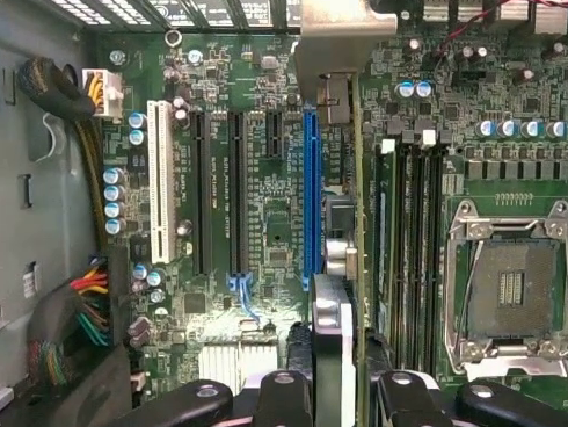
more distant: the gpu located at [333, 318] or the point at [298, 125]	the point at [298, 125]
the point at [502, 310] camera range	260 millimetres
the point at [561, 276] depth beyond the point at [49, 29]	42 millimetres
dist the gpu located at [333, 318] to the point at [49, 29]	188 millimetres
the point at [85, 109] depth estimate	206 millimetres
depth reading for the point at [199, 205]	253 millimetres
